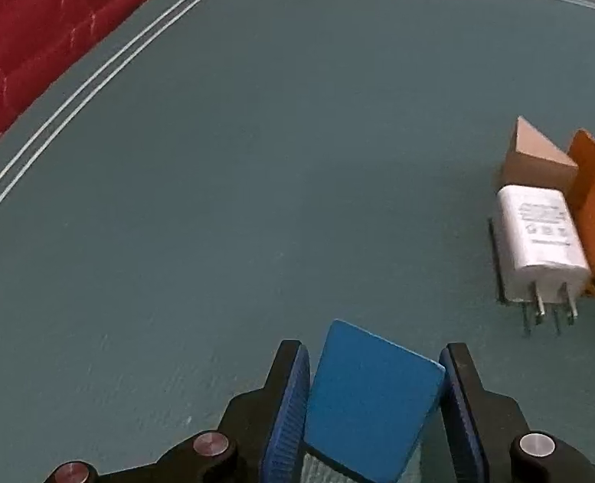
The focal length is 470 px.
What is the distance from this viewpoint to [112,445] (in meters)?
0.13

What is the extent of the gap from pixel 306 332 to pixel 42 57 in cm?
27.2

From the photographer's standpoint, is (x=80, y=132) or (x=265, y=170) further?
(x=80, y=132)

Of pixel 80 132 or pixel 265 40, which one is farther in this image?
pixel 265 40

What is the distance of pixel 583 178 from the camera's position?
170mm

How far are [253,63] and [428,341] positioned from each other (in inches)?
8.34

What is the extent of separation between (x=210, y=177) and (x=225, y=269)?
0.06 m

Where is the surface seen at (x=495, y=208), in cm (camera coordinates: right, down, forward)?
(8.5, -1.4, 19.0)

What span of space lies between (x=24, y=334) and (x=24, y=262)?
3.8 centimetres

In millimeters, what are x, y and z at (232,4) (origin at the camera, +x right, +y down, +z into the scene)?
(-61, -199, 362)

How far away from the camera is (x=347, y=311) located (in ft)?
0.53

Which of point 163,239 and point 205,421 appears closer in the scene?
point 205,421

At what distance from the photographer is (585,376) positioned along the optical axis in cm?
13.6

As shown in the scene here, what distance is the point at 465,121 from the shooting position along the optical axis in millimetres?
236

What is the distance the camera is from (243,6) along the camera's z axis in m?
0.36

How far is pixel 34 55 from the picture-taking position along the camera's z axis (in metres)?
0.27

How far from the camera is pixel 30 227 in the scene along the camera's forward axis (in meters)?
0.20

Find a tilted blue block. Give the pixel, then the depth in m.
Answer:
[373, 410], 0.098 m
